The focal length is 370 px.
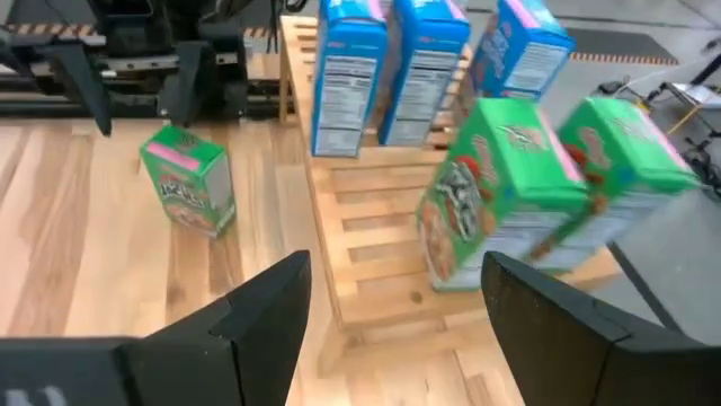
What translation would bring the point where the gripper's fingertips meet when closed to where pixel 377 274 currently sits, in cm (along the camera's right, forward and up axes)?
(-0.1, 16.1, -3.3)

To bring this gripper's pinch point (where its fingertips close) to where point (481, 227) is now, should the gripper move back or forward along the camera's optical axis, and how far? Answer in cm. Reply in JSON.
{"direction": "forward", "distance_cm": 10.1}

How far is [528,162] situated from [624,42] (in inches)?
157.25

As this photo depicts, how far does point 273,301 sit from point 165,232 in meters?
0.432

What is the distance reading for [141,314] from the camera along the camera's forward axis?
0.381 metres

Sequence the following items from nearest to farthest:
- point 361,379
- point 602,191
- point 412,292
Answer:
point 602,191, point 412,292, point 361,379

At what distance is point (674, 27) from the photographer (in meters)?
3.531

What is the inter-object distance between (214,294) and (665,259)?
2.140m

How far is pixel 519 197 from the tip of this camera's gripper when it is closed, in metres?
0.097

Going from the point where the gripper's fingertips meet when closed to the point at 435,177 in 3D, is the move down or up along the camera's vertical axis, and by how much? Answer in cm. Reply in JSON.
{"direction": "up", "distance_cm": 3.9}

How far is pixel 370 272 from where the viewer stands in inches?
10.65

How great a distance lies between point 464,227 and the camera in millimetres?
228

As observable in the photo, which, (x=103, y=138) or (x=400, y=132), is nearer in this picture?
(x=400, y=132)

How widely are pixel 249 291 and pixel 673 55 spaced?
4.351 metres

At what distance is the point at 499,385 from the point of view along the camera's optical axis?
407 mm

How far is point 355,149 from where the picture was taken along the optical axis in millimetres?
328

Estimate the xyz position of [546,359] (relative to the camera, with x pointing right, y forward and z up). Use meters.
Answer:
(0.037, 0.074, -0.031)

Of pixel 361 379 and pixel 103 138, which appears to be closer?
pixel 361 379

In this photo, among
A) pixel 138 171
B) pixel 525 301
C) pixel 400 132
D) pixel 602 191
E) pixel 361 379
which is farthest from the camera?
pixel 138 171

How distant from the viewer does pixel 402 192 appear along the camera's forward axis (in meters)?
0.324

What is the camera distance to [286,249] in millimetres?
462

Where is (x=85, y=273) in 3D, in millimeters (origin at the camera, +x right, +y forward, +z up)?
(-309, 395, -74)

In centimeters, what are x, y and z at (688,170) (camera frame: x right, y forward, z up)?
(19.2, 21.3, 2.1)

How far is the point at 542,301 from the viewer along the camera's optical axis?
0.075 meters

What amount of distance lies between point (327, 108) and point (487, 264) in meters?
0.217

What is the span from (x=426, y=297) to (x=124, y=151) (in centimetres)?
47.1

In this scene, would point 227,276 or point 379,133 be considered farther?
point 227,276
